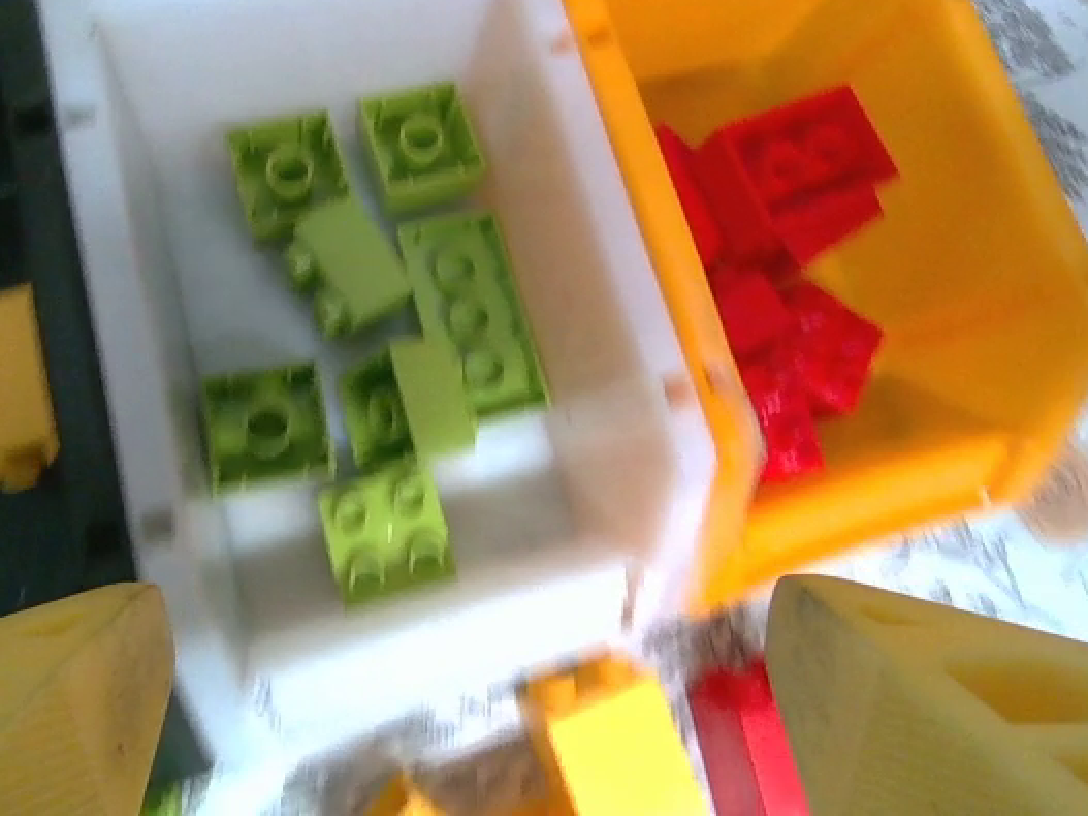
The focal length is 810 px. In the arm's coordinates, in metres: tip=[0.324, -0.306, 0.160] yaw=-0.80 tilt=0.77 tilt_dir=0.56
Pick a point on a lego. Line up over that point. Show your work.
Lego: pixel (265, 418)
Going straight down, the gripper lands at: (375, 590)
Error right in the image ≈ -0.030 m
Error up in the image ≈ 0.045 m
Image right, in the arm's axes = (cos(yaw), sin(yaw)) = (cos(-0.80), sin(-0.80)) = (0.697, -0.717)
Image up, in the arm's axes = (-sin(yaw), cos(yaw)) = (0.717, 0.697)
Move = error right × image right + error up × image up = -0.030 × (0.697, -0.717) + 0.045 × (0.717, 0.697) = (0.011, 0.053) m
Goal = tip + move = (0.324, -0.306) + (0.011, 0.053) = (0.335, -0.253) m
Distance to move = √(0.011² + 0.053²) = 0.054 m
Already lined up (within 0.02 m)? 0.054 ≥ 0.02, so no
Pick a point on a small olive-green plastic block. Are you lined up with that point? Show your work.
Small olive-green plastic block: pixel (385, 521)
Going straight down, the gripper lands at: (375, 590)
Error right in the image ≈ 0.002 m
Error up in the image ≈ 0.018 m
Image right, in the arm's axes = (cos(yaw), sin(yaw)) = (cos(-0.80), sin(-0.80)) = (0.697, -0.717)
Image up, in the arm's axes = (-sin(yaw), cos(yaw)) = (0.717, 0.697)
Move = error right × image right + error up × image up = 0.002 × (0.697, -0.717) + 0.018 × (0.717, 0.697) = (0.014, 0.011) m
Goal = tip + move = (0.324, -0.306) + (0.014, 0.011) = (0.338, -0.295) m
Distance to move = √(0.014² + 0.011²) = 0.018 m
Lined up (within 0.02 m)? 0.018 < 0.02, so yes
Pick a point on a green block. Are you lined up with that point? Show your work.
Green block: pixel (420, 139)
Going straight down, the gripper lands at: (375, 590)
Error right in the image ≈ 0.011 m
Error up in the image ≈ 0.130 m
Image right, in the arm's axes = (cos(yaw), sin(yaw)) = (cos(-0.80), sin(-0.80)) = (0.697, -0.717)
Image up, in the arm's axes = (-sin(yaw), cos(yaw)) = (0.717, 0.697)
Move = error right × image right + error up × image up = 0.011 × (0.697, -0.717) + 0.130 × (0.717, 0.697) = (0.101, 0.083) m
Goal = tip + move = (0.324, -0.306) + (0.101, 0.083) = (0.425, -0.223) m
Distance to move = √(0.101² + 0.083²) = 0.131 m
Lined up (within 0.02 m)? 0.131 ≥ 0.02, so no
